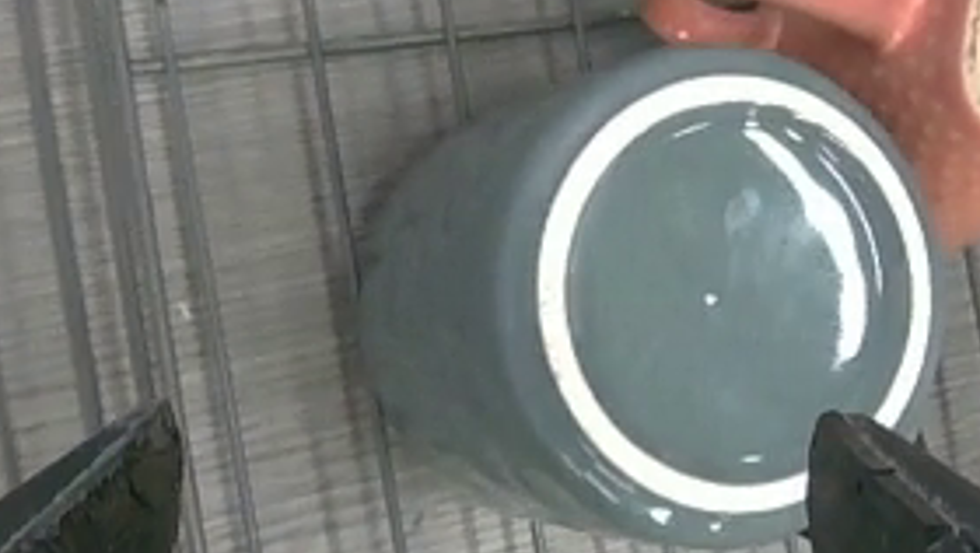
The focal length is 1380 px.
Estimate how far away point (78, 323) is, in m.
0.296
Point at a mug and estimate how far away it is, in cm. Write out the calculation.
Position in the image: (656, 264)
Edges: (647, 50), (647, 537)
Span in the image = 537 − 50 = 487 px
True span ≈ 7.7 cm
Distance from the camera = focal length × true span ÷ span in the image = 1380 × 7.7 ÷ 487 = 21.8 cm
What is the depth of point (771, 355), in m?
0.224
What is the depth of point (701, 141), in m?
0.221
